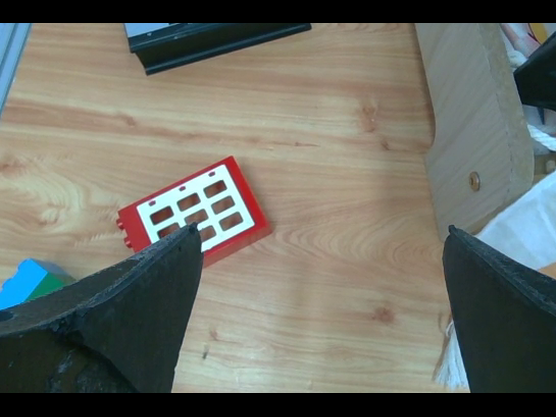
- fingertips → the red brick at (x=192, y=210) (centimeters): 20.6
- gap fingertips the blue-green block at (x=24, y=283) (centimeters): 27.5
